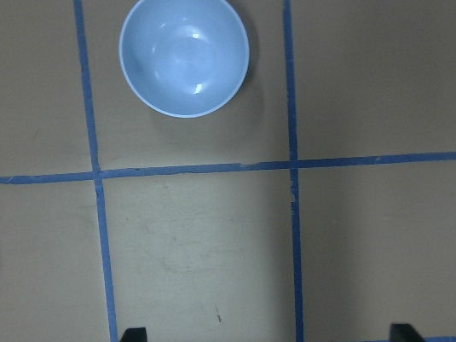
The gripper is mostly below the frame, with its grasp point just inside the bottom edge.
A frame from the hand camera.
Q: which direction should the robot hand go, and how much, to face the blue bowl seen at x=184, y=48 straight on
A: I'd say 73 mm to the left and 188 mm up.
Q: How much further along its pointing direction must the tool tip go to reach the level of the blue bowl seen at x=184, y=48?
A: Approximately 315 mm.
